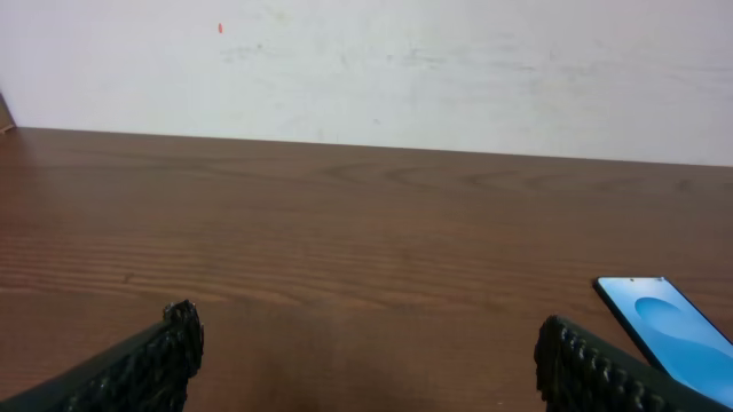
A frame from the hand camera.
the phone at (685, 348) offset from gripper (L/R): 25 centimeters right.
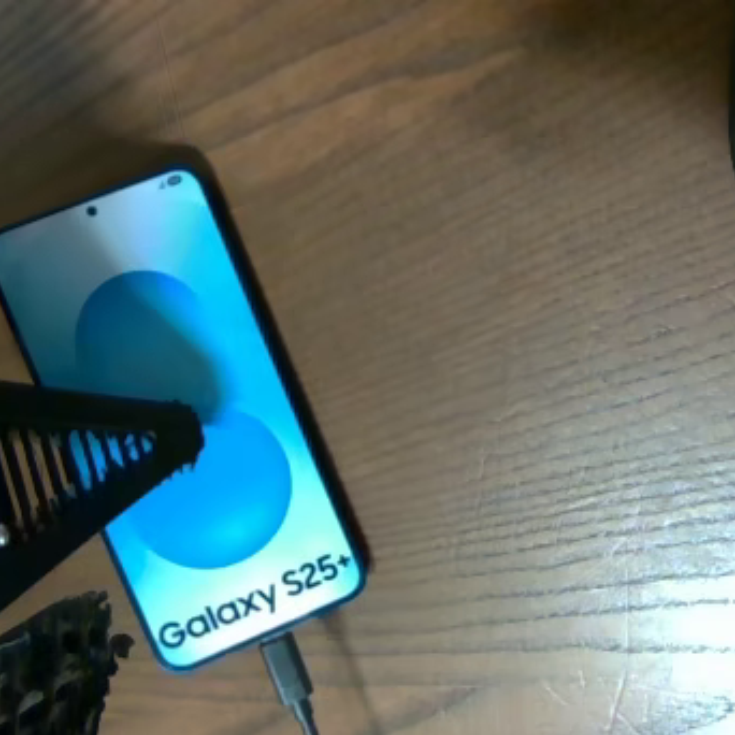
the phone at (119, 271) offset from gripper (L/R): 10 centimeters left.
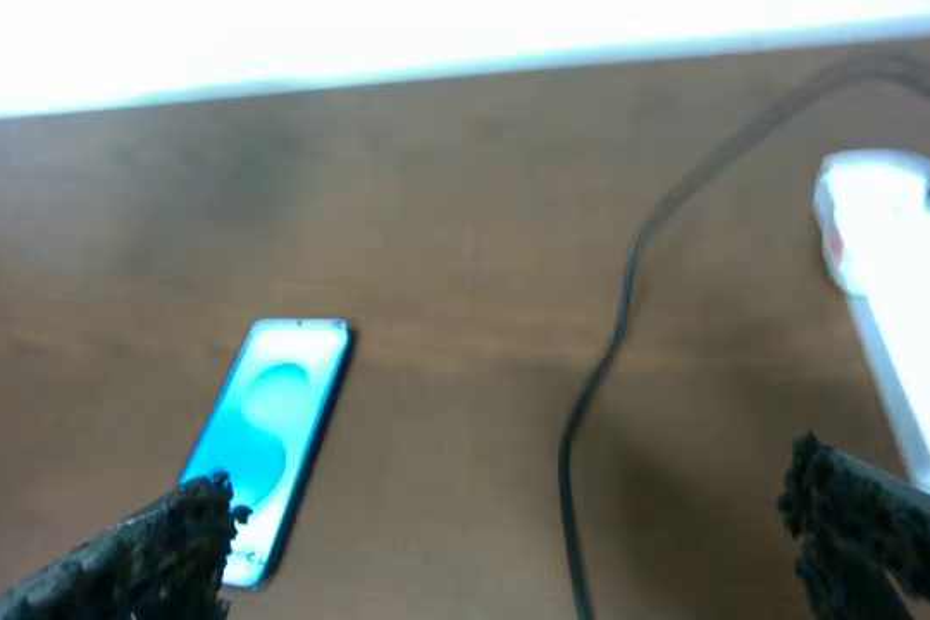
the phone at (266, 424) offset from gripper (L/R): 13 centimeters left.
